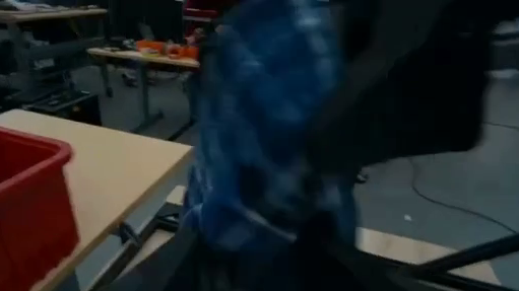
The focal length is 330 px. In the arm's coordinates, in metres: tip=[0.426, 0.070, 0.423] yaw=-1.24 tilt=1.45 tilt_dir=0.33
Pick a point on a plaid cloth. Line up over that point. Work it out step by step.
Plaid cloth: pixel (264, 172)
Going straight down, the gripper lands at: (256, 242)
Error right in the picture ~ -0.001 m
Error up in the picture ~ -0.004 m
Picture right, in the arm's axes = (cos(yaw), sin(yaw)) = (cos(-1.24), sin(-1.24)) = (0.325, -0.946)
Picture up, in the arm's axes = (-sin(yaw), cos(yaw)) = (0.946, 0.325)
Move = error right * picture right + error up * picture up = -0.001 * (0.325, -0.946) + (-0.004) * (0.946, 0.325) = (-0.004, 0.000) m
New position = tip + move = (0.426, 0.070) + (-0.004, 0.000) = (0.422, 0.070) m
Length of the move = sqrt((-0.004)**2 + 0.000**2) = 0.004 m
Lined up before moving (within 0.02 m)? 0.004 < 0.02, so yes
